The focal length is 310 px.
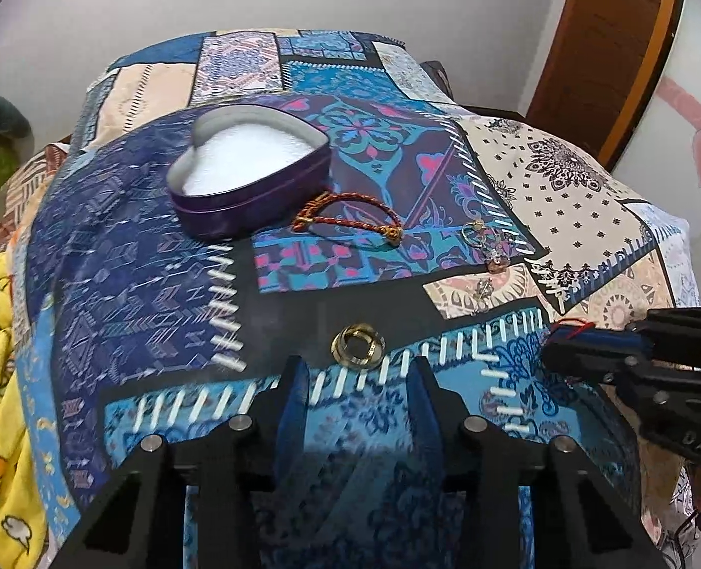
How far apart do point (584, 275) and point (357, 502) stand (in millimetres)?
194

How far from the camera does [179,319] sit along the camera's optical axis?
12.8 cm

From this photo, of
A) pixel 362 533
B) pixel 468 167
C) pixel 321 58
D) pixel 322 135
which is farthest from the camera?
pixel 321 58

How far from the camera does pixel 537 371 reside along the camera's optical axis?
0.136m

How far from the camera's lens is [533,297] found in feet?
0.566

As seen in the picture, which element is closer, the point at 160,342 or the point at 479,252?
the point at 160,342

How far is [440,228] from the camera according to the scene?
0.664 ft

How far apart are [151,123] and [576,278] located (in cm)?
36.4

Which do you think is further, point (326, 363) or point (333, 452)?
point (326, 363)

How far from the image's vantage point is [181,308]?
0.132 m

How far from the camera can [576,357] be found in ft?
0.363

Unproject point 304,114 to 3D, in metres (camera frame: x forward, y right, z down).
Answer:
(0.225, -0.039, -0.141)

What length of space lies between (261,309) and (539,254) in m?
0.193

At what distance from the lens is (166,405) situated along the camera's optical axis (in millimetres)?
102

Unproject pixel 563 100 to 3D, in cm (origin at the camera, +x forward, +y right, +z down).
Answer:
(131.8, 132.7, -117.0)

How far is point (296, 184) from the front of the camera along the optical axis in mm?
166

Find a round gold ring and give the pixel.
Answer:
(358, 350)

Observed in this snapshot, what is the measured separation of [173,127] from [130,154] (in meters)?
0.043
